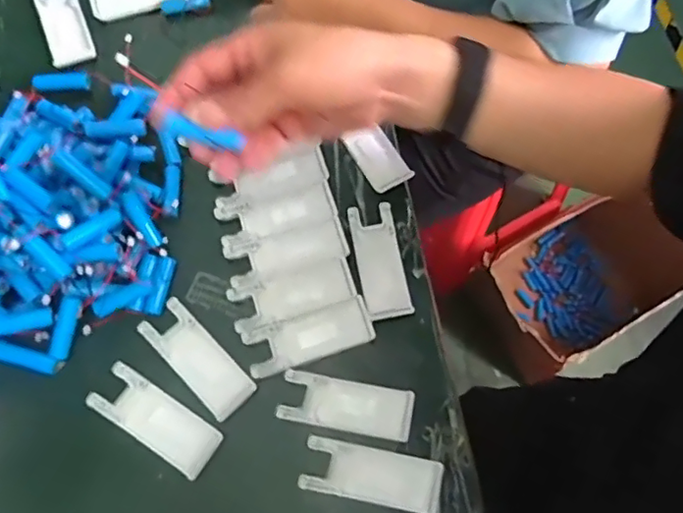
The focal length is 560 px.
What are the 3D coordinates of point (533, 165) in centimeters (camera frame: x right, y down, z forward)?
(14.5, -6.9, 41.7)

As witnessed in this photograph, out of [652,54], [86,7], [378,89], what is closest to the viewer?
[378,89]

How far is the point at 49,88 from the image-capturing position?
0.57 m

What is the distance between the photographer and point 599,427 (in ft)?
2.16

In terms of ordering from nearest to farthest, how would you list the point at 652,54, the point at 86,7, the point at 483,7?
the point at 483,7, the point at 86,7, the point at 652,54

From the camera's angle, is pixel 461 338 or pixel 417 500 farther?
pixel 461 338

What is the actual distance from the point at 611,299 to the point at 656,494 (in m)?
0.75

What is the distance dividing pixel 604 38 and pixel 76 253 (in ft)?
1.55

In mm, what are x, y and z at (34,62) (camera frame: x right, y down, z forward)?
(-306, -194, 586)

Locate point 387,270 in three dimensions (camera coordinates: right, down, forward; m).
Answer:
(0.041, 0.013, 0.494)

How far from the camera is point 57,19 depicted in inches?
23.97

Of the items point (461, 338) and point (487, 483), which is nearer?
point (487, 483)

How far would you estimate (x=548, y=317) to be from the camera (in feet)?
4.25

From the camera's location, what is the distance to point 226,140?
360 millimetres

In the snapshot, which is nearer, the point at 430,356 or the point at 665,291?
the point at 430,356

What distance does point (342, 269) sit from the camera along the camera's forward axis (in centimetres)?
49.2

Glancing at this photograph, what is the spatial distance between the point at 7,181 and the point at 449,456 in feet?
1.34

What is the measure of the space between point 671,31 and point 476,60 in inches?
63.98

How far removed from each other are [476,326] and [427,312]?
81.5 centimetres

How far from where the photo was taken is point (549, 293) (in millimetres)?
1311

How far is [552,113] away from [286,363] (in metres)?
0.28

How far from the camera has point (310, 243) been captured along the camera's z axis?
505 mm

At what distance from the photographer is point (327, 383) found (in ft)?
1.52
